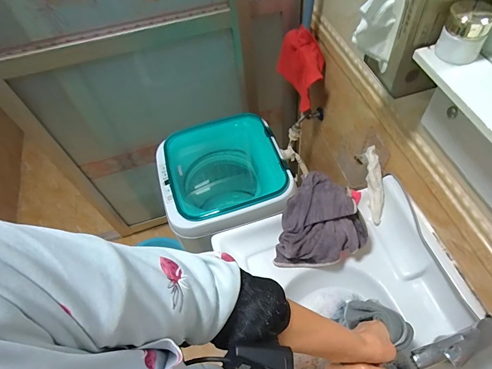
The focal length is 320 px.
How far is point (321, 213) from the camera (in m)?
0.680
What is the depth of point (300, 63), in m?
0.984
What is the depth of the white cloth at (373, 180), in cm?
78.8
